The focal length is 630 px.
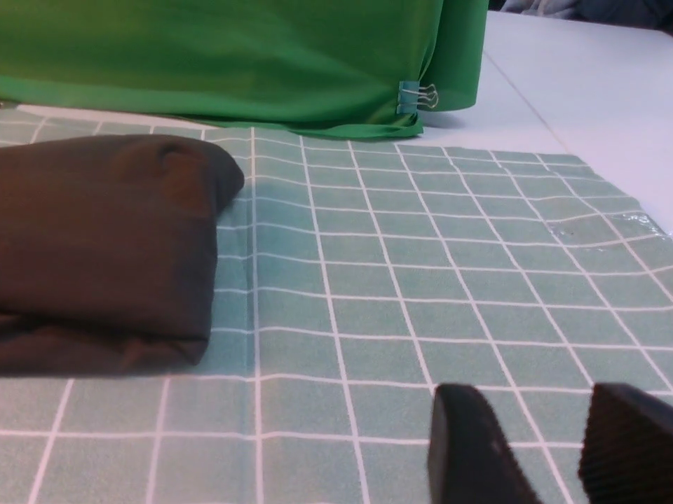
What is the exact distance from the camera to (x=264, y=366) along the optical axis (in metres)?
0.352

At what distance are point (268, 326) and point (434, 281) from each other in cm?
13.1

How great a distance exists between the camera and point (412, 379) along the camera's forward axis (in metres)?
0.359

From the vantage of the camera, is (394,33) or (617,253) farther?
(394,33)

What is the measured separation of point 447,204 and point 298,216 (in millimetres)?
138

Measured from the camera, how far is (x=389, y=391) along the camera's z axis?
34.8 centimetres

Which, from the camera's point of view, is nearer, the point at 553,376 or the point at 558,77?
the point at 553,376

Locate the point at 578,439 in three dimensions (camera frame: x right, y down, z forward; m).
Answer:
(0.126, 0.099, 0.339)

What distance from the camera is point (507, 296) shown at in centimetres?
44.9

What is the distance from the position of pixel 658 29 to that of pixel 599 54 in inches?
12.91

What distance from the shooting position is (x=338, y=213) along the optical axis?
51.6 cm

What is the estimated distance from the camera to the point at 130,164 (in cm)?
44.9

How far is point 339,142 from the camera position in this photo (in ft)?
2.122

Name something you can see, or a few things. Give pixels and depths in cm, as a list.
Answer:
- binder clip (417, 98): 67.4 cm

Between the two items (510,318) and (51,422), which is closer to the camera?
(51,422)

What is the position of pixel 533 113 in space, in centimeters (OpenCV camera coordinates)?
(24.2, -17.1, 80.2)

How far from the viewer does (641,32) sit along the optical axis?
51.15 inches

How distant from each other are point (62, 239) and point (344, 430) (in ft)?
0.650
